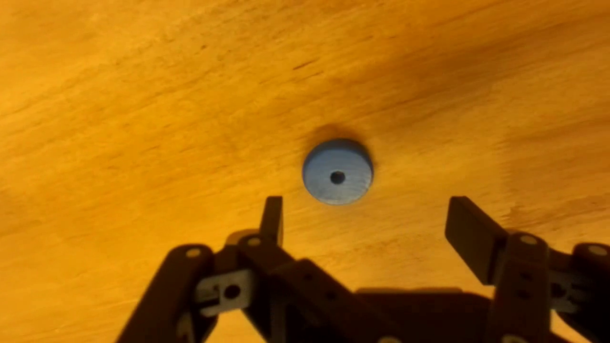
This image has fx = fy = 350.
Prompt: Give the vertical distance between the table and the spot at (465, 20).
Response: about 0.0 cm

